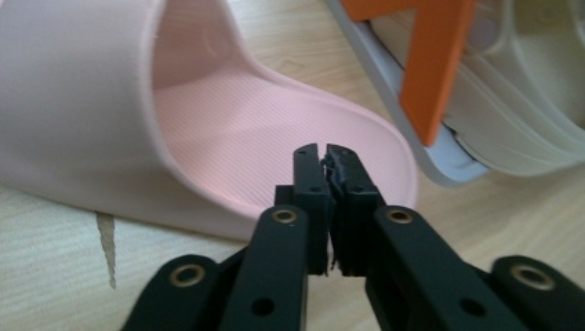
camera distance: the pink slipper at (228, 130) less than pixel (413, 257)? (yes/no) no
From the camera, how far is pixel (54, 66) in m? 0.095 m
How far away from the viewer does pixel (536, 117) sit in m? 0.167 m
